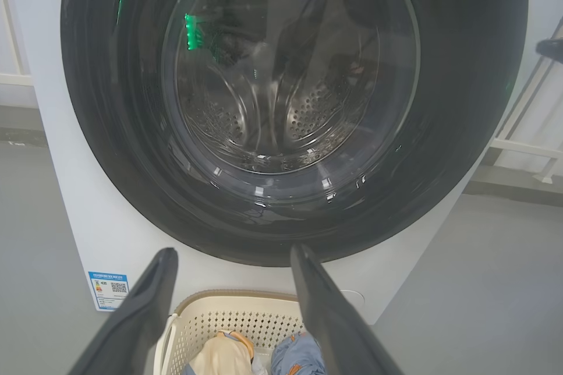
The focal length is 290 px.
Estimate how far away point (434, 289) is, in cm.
73.9
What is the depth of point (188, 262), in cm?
48.2
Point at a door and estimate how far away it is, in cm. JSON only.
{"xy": [120, 146], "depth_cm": 33.2}
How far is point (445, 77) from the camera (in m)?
0.296
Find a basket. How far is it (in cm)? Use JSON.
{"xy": [231, 317], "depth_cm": 51.2}
